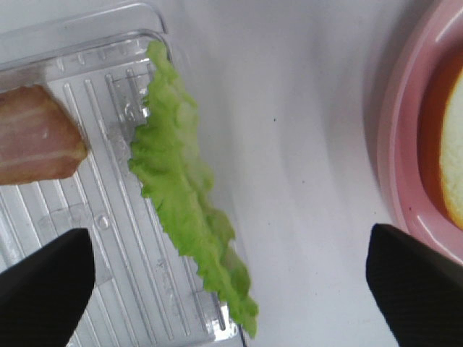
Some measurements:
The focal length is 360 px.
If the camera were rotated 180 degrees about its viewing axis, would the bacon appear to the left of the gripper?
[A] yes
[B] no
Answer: [B]
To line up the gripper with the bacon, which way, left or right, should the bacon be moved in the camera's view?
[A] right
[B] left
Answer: [A]
